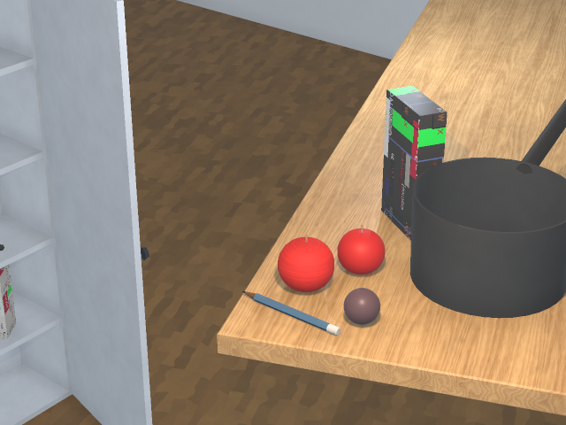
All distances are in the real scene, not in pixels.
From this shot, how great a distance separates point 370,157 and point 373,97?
0.773 feet

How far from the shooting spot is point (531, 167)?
145.1 cm

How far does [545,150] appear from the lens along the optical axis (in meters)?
1.481

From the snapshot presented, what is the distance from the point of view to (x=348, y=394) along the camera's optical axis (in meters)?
2.724

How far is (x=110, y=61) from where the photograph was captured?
2.061 meters

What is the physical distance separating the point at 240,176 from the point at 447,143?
201.2 cm

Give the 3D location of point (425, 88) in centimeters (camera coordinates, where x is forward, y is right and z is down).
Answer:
(198.1, 24.6, -21.2)

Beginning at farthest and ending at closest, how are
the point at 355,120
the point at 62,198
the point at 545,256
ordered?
the point at 62,198
the point at 355,120
the point at 545,256

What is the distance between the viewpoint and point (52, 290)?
8.529ft

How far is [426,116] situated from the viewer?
142.6 cm

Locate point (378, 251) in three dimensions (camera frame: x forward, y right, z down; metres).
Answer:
(1.409, 0.116, 0.048)

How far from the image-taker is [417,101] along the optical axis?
4.805 feet

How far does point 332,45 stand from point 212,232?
167.7cm

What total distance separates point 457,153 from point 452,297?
442mm

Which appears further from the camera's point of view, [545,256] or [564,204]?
[564,204]

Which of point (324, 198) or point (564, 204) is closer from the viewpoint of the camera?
point (564, 204)

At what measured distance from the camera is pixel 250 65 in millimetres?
4646

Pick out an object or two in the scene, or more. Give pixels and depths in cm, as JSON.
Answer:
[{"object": "ball", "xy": [362, 306], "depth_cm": 131.0}, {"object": "pencil", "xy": [294, 312], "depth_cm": 134.3}]
